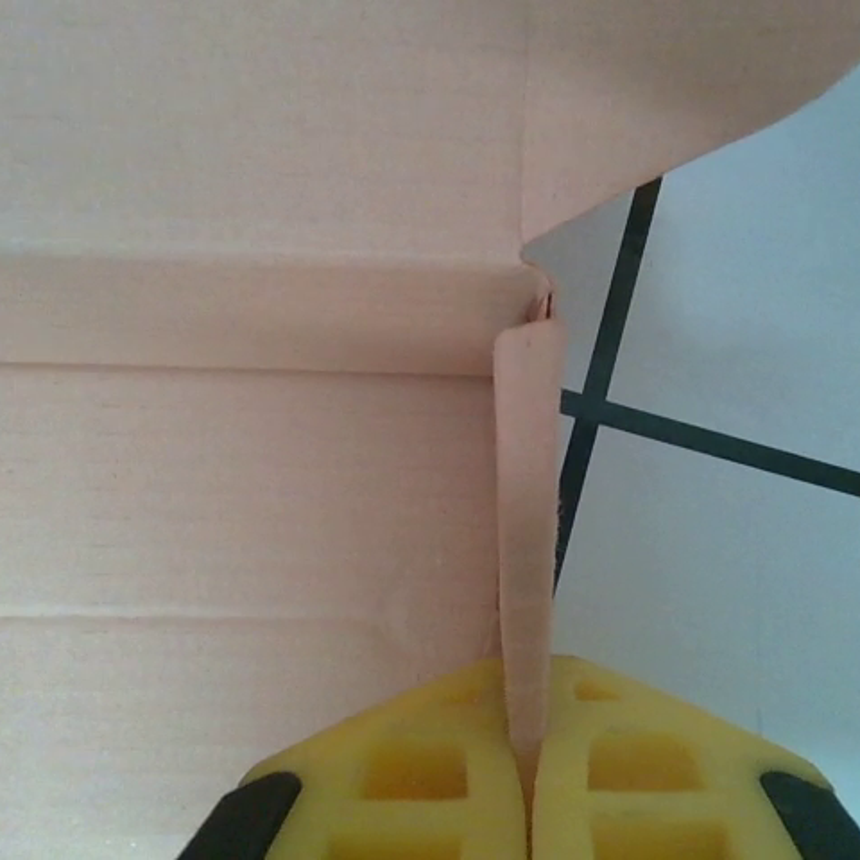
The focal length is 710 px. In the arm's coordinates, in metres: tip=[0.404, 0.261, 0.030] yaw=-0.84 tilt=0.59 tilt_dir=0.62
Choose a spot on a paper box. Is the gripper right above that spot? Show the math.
Paper box: pixel (237, 500)
Where the gripper would land: (516, 672)
Gap right in the picture ≈ -0.043 m
Gap up in the picture ≈ 0.027 m
Picture right, in the arm's axes = (cos(yaw), sin(yaw)) = (cos(-0.84), sin(-0.84)) = (0.667, -0.745)
Picture up, in the arm's axes = (-sin(yaw), cos(yaw)) = (0.745, 0.667)
Move = gap right · picture right + gap up · picture up = -0.043 · (0.667, -0.745) + 0.027 · (0.745, 0.667) = (-0.009, 0.050) m
Target = tip + move = (0.404, 0.261) + (-0.009, 0.050) = (0.395, 0.311) m
Distance to move = √((-0.009)² + 0.050²) = 0.051 m
Lined up (within 0.02 m)? 0.051 ≥ 0.02, so no
